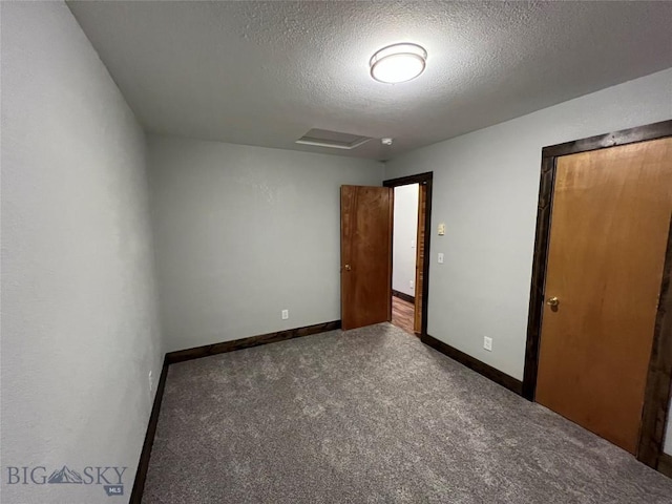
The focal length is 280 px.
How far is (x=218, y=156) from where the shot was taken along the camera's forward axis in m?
2.96

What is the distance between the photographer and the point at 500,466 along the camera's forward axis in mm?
1695

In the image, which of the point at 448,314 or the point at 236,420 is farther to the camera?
the point at 448,314

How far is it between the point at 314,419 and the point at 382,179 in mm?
3096

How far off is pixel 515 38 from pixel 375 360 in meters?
2.76

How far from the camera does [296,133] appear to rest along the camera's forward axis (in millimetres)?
2650

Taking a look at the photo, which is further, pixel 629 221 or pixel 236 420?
pixel 236 420

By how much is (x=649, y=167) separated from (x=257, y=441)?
2.98 meters

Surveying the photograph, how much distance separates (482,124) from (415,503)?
2769 mm

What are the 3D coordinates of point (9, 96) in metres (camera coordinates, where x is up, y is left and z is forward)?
(0.40, 0.83, 0.71)

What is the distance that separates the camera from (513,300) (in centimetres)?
239

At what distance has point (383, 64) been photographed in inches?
55.2

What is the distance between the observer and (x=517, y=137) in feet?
7.54

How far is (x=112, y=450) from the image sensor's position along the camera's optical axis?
4.07 feet

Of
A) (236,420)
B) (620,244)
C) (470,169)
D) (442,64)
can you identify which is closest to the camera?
(442,64)

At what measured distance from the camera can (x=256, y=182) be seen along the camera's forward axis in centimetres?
318

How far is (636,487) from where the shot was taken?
5.11 feet

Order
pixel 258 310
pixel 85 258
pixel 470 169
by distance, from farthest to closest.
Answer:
pixel 258 310
pixel 470 169
pixel 85 258

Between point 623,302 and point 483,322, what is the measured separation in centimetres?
105

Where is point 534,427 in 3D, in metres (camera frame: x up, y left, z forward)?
(-1.27, -1.43, 2.01)

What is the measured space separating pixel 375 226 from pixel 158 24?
3026mm

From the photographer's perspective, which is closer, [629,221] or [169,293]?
[629,221]

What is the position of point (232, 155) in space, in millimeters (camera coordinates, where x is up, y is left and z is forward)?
(1040, 1120, 3023)
